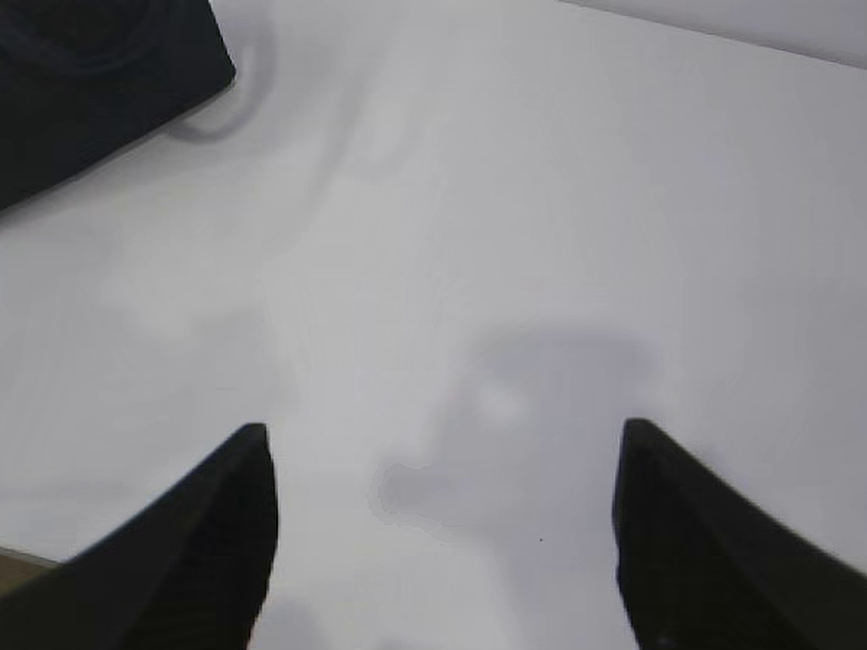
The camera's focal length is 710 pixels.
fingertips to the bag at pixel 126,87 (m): 0.393
